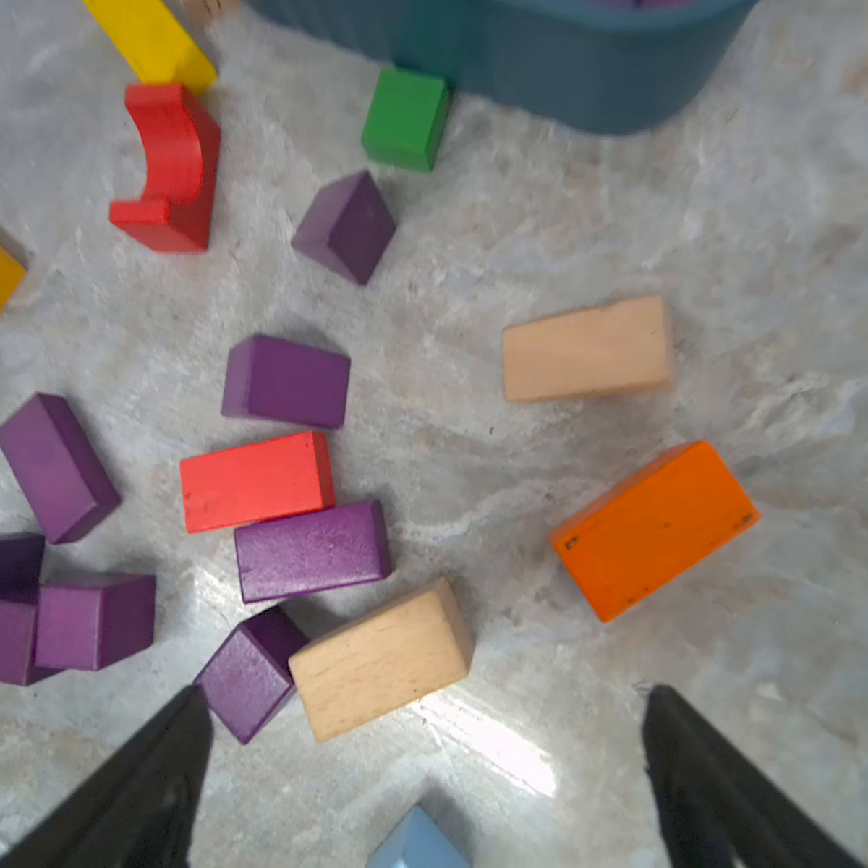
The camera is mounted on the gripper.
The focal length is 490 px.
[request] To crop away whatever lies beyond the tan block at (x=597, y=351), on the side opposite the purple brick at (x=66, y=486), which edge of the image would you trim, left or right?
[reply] right
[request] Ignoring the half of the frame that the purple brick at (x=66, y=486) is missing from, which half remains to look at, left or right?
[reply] left
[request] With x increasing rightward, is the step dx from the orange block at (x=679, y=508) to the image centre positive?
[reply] no
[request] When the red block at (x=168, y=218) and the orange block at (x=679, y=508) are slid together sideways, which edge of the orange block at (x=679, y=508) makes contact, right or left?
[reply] left
